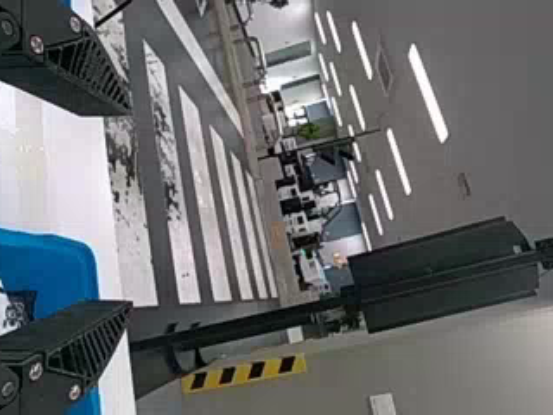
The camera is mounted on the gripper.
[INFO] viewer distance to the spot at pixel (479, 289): 1.57 meters
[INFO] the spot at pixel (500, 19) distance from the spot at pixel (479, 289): 2.27 meters
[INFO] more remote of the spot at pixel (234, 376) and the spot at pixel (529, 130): The spot at pixel (529, 130)
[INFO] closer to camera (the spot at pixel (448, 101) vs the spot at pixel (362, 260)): The spot at pixel (362, 260)
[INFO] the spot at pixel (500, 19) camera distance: 2.80 meters
